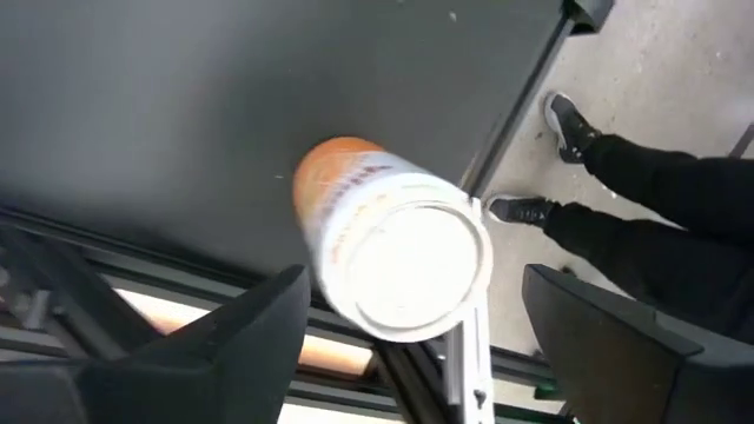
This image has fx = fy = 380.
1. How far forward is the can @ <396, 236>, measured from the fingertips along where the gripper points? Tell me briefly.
The along-axis distance from the fingertips to the can @ <396, 236> works out to 2 cm.
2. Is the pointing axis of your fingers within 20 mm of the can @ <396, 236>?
yep
